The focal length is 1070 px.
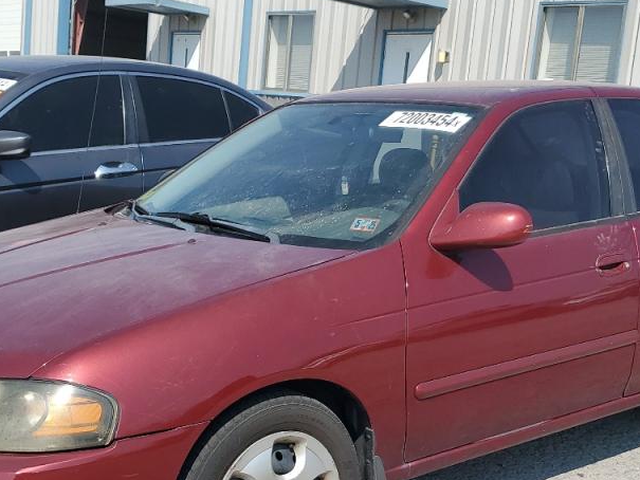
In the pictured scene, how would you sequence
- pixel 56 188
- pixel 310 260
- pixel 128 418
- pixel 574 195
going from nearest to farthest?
pixel 128 418, pixel 310 260, pixel 574 195, pixel 56 188

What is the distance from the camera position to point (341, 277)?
3.47m

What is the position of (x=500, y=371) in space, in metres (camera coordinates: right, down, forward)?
(0.66, 0.48, 3.87)

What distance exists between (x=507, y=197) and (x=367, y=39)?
12.8 m

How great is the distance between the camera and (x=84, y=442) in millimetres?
2880

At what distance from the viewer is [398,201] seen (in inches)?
152

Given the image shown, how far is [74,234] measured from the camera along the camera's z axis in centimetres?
417

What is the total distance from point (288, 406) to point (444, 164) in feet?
3.90

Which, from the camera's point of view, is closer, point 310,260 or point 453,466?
point 310,260

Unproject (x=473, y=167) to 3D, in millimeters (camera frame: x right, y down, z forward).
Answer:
(561, -262, 3947)

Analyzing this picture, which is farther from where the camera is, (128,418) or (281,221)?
(281,221)

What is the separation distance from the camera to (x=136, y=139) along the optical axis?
6981 millimetres

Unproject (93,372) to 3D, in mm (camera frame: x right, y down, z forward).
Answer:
(-622, 365, 2928)

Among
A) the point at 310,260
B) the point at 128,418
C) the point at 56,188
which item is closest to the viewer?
the point at 128,418

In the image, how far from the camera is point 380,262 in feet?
11.7

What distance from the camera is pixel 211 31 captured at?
19844 mm

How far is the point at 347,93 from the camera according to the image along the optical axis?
4.71 meters

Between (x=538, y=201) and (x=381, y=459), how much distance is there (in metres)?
1.24

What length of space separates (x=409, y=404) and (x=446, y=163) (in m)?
0.91

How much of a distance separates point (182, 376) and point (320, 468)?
0.60 m

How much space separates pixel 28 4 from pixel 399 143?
22698 mm

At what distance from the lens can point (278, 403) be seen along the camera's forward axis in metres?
3.21
